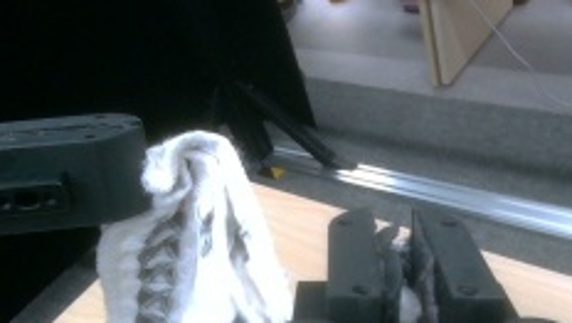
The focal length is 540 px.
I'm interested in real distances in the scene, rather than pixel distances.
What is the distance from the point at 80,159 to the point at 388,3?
7.962 ft

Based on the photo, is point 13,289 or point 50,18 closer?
point 50,18

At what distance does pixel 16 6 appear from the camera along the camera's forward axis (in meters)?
1.225

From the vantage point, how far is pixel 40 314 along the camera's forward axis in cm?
154.0

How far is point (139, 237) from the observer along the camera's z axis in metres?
0.120

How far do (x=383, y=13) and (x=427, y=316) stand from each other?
7.853 feet

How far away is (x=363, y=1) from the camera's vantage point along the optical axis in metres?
2.494

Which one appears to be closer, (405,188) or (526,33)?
(405,188)

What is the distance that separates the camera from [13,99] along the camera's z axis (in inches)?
49.36

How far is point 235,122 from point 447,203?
2.248 feet

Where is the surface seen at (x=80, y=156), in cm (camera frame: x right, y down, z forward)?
(-4.7, -0.1, 13.1)

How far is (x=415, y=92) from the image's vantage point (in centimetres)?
181.2

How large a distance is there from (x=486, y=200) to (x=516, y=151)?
22.9cm

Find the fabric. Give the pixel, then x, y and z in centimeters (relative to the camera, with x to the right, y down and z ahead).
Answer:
(191,277), at (-1.9, 2.4, 10.9)

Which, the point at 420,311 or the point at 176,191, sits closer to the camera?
the point at 420,311

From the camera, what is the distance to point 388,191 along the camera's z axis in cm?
148.0

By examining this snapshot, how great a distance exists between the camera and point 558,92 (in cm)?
157.7

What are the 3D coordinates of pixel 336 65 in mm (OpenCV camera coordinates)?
(204, -372, 2133)
